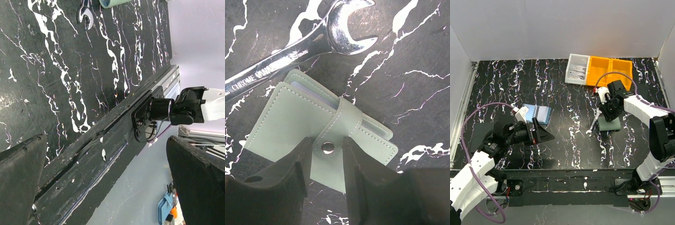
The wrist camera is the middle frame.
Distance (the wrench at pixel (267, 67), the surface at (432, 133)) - 155 mm
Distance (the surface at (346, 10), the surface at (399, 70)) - 60 mm
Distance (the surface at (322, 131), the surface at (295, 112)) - 24 mm
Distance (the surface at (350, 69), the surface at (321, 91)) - 28 mm
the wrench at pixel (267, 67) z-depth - 150 mm
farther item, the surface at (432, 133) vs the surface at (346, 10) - the surface at (432, 133)
